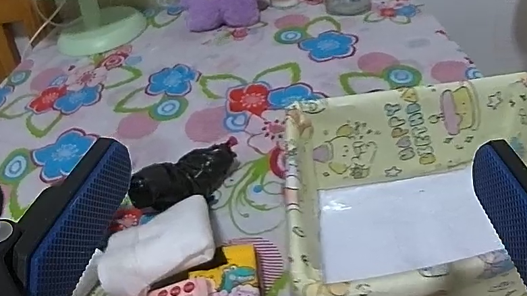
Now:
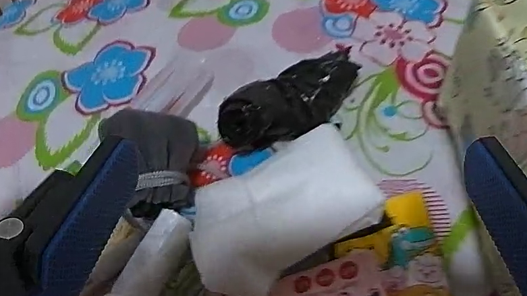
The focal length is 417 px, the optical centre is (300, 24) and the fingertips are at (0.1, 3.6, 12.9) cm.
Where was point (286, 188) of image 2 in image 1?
[154, 234]
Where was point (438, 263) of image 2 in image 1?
[254, 292]
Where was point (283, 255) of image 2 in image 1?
[148, 274]
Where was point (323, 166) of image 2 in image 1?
[177, 221]
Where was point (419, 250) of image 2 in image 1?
[241, 281]
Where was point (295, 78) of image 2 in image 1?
[184, 163]
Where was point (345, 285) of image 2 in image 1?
out of view
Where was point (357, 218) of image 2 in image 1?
[193, 254]
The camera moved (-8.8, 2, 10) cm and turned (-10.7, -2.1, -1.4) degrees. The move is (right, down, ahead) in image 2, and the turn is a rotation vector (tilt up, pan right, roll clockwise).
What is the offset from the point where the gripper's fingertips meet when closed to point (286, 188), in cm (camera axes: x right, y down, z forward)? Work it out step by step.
Same point in image 1: (154, 234)
Lens distortion: too large to triangulate
Estimated depth ≈ 18.0 cm
Right of the camera ≈ -0.6 cm
Down from the camera ≈ 7.5 cm
From the fingertips = (right, down, depth) - fingertips = (-0.6, 7.5, 18.0) - (0.1, 3.6, 12.9) = (-0.7, 3.9, 5.1) cm
If I closed now, would that point be between the fingertips? no
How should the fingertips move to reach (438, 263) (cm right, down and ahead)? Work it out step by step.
Same point in image 1: (254, 292)
Lens distortion: too large to triangulate
Estimated depth ≈ 15.9 cm
Right of the camera ≈ 6.3 cm
Down from the camera ≈ 10.9 cm
From the fingertips = (right, down, depth) - fingertips = (6.3, 10.9, 15.9) - (0.1, 3.6, 12.9) = (6.2, 7.3, 3.0) cm
If I closed now, would that point be between the fingertips? no
